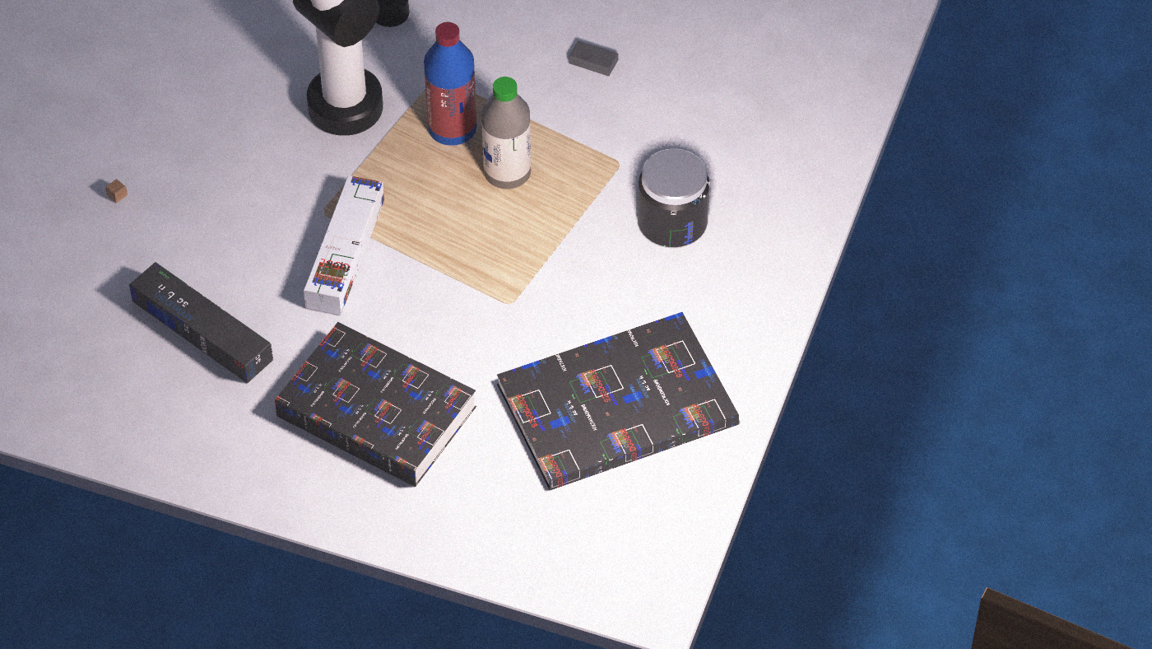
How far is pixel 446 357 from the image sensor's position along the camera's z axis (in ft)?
12.40

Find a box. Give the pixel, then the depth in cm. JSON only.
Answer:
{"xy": [344, 245], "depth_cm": 383.3}

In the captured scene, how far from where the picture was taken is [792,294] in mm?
3837

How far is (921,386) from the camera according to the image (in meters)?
4.54

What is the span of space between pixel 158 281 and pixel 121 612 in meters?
0.69

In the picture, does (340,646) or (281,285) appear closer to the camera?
(281,285)

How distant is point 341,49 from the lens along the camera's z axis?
3.88 meters

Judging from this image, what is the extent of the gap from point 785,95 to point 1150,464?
2.828ft

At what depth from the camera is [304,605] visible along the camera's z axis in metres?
4.32

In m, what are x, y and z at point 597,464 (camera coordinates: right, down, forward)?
(0.026, 0.166, 3.661)

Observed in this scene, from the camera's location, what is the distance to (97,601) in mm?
4325

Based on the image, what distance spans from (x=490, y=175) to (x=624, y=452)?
45.7cm

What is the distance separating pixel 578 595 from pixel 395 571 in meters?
0.21

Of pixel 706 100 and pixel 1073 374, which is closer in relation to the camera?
pixel 706 100

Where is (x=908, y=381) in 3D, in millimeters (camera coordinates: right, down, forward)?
(489, 84, 4549)

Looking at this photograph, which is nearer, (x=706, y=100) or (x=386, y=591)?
(x=706, y=100)

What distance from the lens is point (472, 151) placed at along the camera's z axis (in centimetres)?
397.3

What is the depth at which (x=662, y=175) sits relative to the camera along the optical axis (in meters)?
3.82
